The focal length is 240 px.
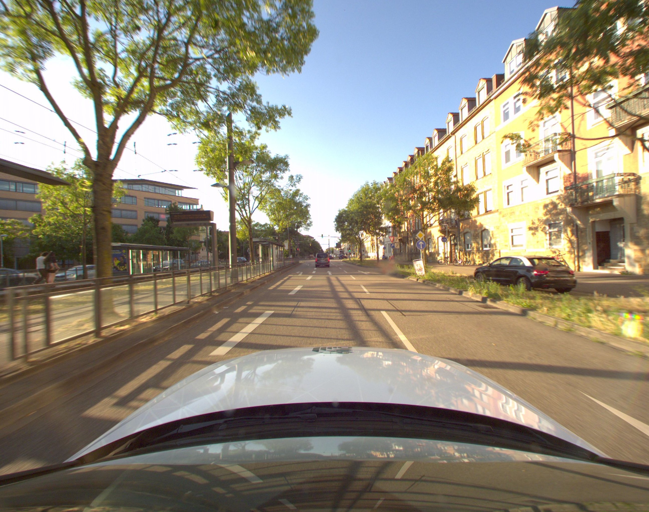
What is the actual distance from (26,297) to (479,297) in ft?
33.7

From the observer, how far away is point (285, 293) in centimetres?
997

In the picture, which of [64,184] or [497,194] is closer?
[64,184]

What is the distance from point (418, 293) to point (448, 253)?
23084 millimetres

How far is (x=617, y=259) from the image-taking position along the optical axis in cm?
1384

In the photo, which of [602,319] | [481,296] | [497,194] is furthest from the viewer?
[497,194]

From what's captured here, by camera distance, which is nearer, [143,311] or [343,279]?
[143,311]

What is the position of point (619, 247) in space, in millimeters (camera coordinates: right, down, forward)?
(16762, -387, 14016)

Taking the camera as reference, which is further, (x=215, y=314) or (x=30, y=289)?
(x=215, y=314)

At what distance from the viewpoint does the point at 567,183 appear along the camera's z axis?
1566 centimetres

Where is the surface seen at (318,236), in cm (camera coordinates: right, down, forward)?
(-224, -396, 5345)

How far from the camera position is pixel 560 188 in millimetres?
16084

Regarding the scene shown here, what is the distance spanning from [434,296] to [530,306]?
2.96 meters

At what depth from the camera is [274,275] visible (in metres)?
18.0

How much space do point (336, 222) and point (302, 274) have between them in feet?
82.6

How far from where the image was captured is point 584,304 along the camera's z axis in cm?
627

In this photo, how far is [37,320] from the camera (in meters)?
3.16

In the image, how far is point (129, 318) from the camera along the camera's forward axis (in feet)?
15.2

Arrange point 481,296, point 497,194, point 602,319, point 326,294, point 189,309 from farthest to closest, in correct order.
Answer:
point 497,194 → point 326,294 → point 481,296 → point 189,309 → point 602,319

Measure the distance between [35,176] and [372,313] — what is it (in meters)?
6.51

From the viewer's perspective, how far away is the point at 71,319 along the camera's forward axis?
5.22m

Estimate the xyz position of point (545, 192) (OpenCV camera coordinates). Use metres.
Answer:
(15.31, -4.35, 17.14)

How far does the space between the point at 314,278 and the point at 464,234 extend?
19121mm
